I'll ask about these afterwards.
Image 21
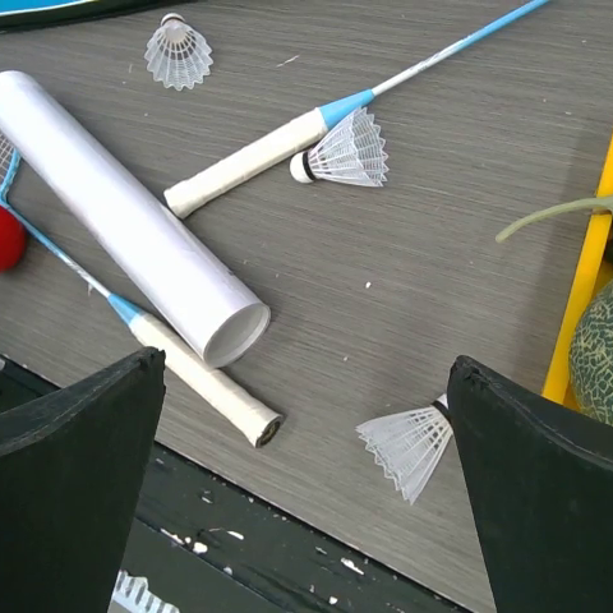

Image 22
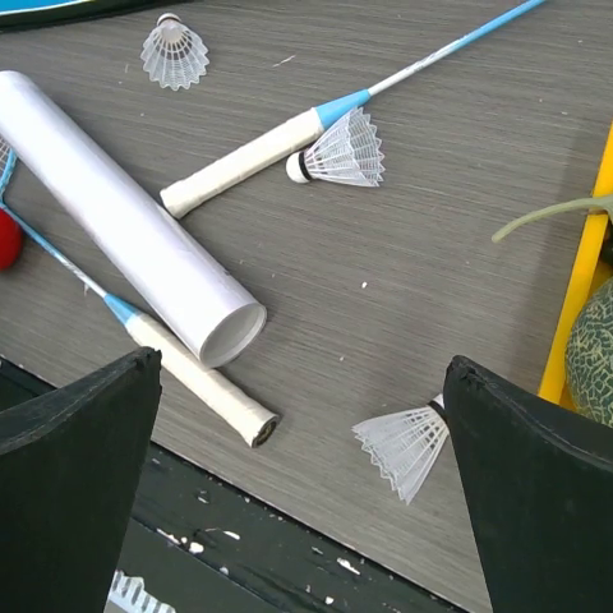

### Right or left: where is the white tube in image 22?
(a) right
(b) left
(b)

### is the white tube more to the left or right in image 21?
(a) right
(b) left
(b)

